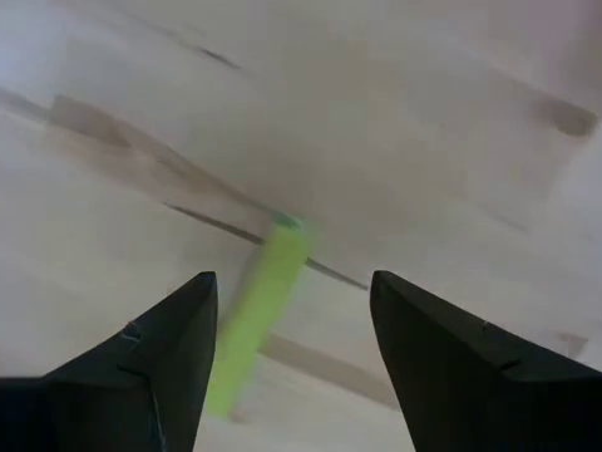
hmm, the green block at x=256, y=308... left of my hand or right? Reply in plain English.
That's left.
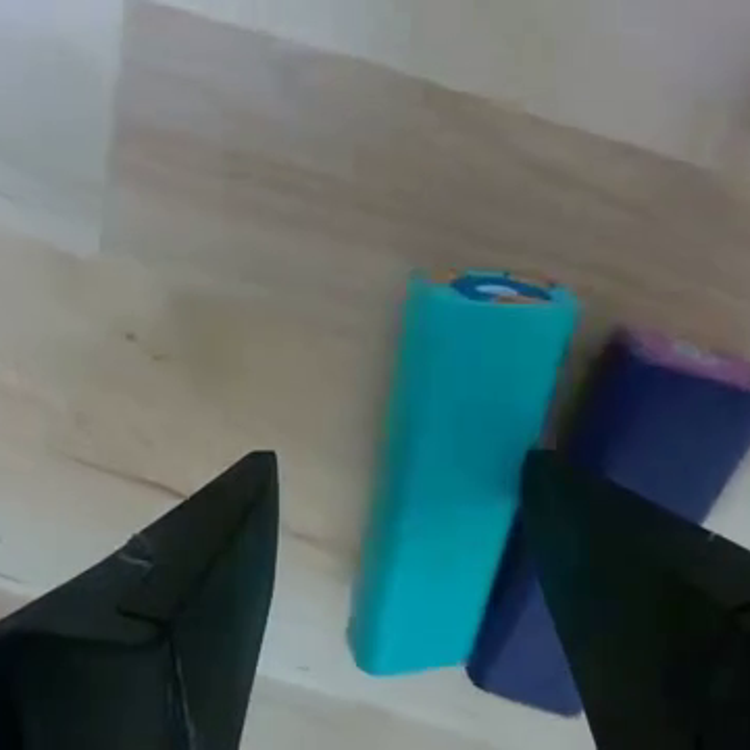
hmm, the purple block at x=653, y=451... left of my hand or right? Reply in plain English.
That's right.
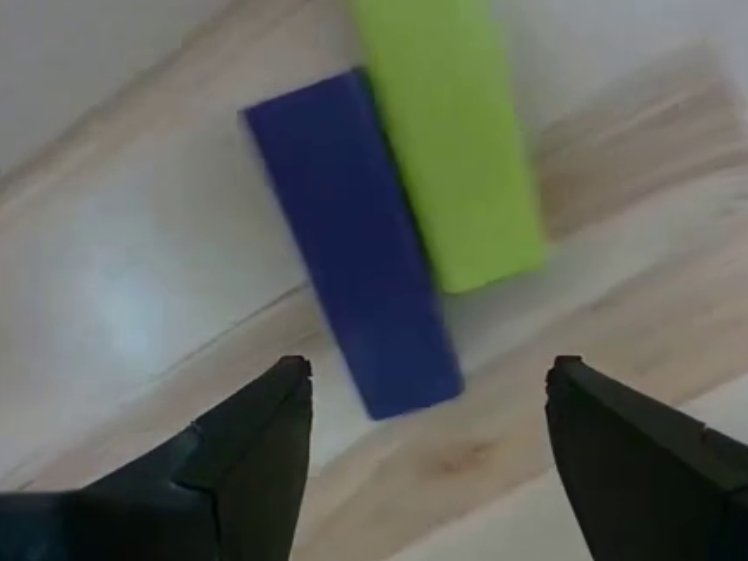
hmm, the purple block at x=348, y=233... left of my hand or right? Reply in plain English.
That's left.
